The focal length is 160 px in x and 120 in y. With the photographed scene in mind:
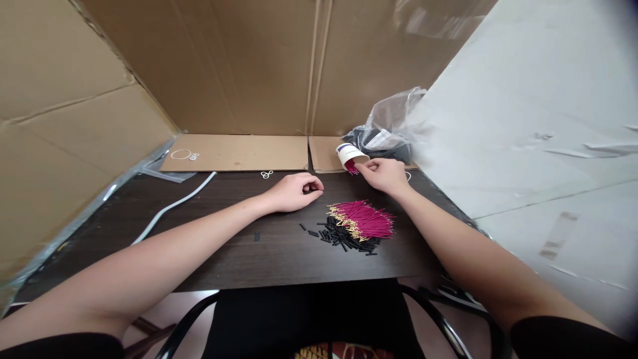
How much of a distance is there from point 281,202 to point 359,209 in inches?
6.82

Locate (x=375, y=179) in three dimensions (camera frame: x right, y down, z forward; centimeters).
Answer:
(14.1, -0.4, 36.1)

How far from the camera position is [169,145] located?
451 millimetres

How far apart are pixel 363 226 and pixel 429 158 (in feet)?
1.118

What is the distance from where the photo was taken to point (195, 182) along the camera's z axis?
0.374 meters

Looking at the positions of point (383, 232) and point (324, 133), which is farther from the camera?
point (324, 133)

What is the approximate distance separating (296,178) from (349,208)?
14.9 cm

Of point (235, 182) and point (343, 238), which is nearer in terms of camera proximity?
point (343, 238)

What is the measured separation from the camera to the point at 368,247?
292 mm

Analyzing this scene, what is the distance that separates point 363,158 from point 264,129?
0.328m

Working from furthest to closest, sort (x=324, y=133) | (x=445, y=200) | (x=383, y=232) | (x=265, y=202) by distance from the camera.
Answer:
(x=324, y=133)
(x=445, y=200)
(x=383, y=232)
(x=265, y=202)

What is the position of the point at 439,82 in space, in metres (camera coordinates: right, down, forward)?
(0.309, -0.316, 0.387)

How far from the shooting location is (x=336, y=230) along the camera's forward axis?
31.1 cm

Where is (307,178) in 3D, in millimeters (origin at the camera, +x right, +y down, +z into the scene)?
(-12, -6, 339)

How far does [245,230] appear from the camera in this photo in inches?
11.93

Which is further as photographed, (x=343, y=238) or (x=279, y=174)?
(x=279, y=174)

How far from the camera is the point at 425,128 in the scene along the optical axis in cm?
43.5

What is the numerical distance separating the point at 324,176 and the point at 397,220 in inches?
8.67

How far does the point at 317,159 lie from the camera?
0.472m

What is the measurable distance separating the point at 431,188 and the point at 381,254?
300 millimetres

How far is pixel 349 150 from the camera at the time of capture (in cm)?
42.3

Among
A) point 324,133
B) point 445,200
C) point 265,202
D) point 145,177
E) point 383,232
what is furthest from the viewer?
point 324,133

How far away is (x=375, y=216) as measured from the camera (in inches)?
13.36
